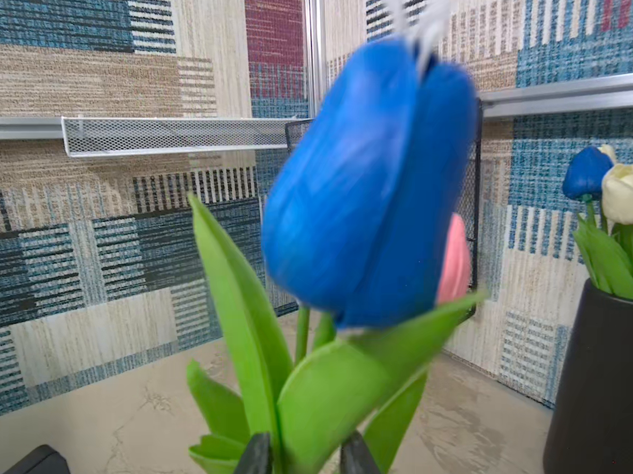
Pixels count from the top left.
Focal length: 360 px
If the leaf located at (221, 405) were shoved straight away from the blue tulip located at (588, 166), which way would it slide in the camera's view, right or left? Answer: Left
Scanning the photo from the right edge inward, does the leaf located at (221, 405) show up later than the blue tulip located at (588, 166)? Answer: Yes
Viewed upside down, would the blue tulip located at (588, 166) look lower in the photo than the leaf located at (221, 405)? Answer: Yes
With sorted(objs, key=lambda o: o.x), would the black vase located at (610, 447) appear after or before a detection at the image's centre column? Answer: After
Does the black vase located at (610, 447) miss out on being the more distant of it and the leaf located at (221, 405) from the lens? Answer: No
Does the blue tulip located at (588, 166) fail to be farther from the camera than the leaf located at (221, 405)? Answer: No
